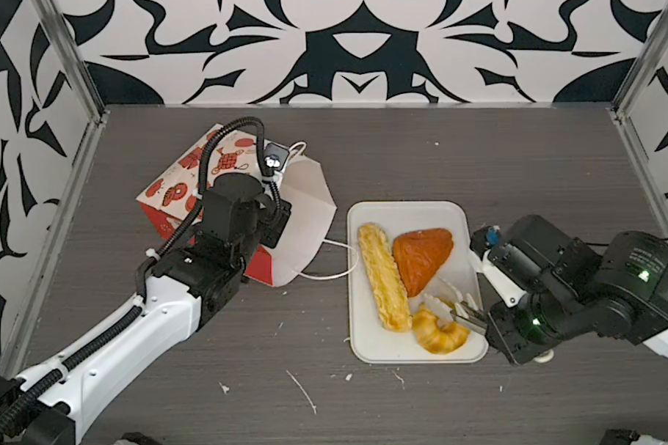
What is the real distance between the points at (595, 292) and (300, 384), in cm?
52.6
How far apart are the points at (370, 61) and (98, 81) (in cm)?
59.7
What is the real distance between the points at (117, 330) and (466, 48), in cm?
89.5
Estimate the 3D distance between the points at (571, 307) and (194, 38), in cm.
90.4
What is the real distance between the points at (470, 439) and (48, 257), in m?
0.809
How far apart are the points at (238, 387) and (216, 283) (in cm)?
32.7
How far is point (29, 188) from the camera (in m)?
1.030
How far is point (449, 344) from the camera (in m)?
0.846
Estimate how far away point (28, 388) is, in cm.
44.0
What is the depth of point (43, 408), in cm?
42.3
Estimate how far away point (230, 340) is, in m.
0.899
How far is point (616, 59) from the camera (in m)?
1.184
